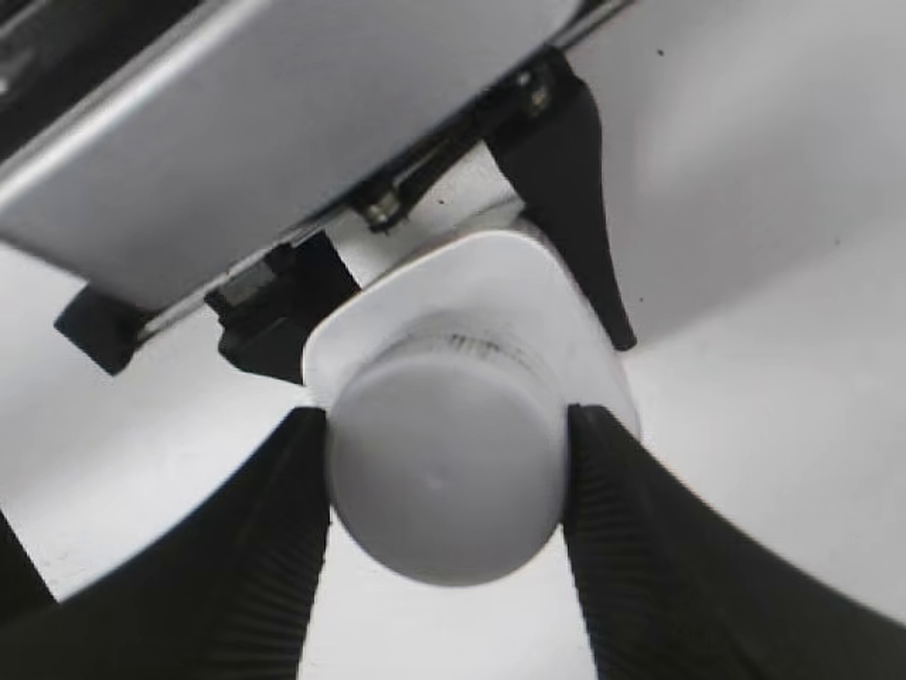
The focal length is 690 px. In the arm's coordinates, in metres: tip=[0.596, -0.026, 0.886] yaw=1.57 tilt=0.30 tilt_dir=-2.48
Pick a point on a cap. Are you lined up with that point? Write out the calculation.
Cap: at (443, 476)
Going straight down, the gripper lands at: (449, 460)
Gap right in the picture ~ 0.003 m
Gap up in the picture ~ 0.007 m, after correcting for the viewing angle (in raw pixels, the point is below the landing spot)
Picture right, in the arm's axes = (cos(yaw), sin(yaw)) = (cos(1.57), sin(1.57)) = (0.001, 1.000)
Picture up, in the arm's axes = (-sin(yaw), cos(yaw)) = (-1.000, 0.001)
Move = gap right * picture right + gap up * picture up = 0.003 * (0.001, 1.000) + 0.007 * (-1.000, 0.001) = (-0.007, 0.003) m
Target = tip + move = (0.596, -0.026) + (-0.007, 0.003) = (0.589, -0.023) m
Length of the move = sqrt((-0.007)**2 + 0.003**2) = 0.008 m
Lined up (within 0.02 m)? 0.008 < 0.02, so yes
